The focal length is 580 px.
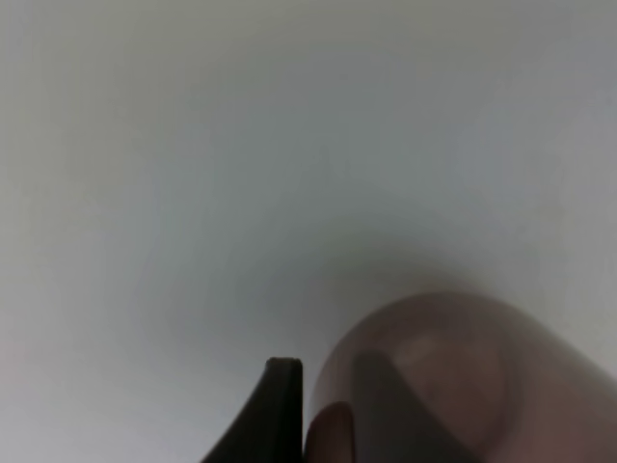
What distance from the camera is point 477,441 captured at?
0.160 m

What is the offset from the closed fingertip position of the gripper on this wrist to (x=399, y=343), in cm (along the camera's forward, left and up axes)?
(3.3, -2.0, 0.1)

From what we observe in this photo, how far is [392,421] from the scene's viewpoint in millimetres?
93

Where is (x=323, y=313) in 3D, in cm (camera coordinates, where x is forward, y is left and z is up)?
(15.8, -0.3, -2.1)

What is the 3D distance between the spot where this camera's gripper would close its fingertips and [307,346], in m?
0.036

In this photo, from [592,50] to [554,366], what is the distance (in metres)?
0.082

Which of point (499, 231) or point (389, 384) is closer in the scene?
point (389, 384)

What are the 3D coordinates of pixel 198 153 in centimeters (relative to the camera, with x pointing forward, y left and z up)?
(15.3, 3.0, 2.1)

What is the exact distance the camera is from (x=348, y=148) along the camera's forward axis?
0.501 ft

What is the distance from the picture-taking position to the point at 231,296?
15.8 cm

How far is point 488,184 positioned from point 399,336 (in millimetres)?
46

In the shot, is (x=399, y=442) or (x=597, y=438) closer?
(x=399, y=442)

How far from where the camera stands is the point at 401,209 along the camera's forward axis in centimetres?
15.5

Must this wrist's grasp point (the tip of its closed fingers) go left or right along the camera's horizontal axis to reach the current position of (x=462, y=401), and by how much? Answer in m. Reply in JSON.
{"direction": "right", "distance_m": 0.037}

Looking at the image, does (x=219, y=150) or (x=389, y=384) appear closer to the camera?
(x=389, y=384)

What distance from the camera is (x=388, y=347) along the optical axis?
15.7 centimetres

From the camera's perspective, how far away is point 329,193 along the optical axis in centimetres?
15.4

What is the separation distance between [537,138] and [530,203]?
0.055 ft

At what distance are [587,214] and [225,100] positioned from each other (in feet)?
0.324

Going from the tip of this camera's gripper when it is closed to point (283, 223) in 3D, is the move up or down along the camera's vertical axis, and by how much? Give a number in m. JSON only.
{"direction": "up", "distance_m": 0.033}

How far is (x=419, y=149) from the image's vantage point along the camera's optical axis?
0.153 m

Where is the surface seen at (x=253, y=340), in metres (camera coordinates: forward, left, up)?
(0.159, 0.017, -0.029)

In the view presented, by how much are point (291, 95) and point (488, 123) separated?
0.051 m

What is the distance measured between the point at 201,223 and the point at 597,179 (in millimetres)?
104

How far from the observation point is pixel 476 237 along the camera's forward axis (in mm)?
155
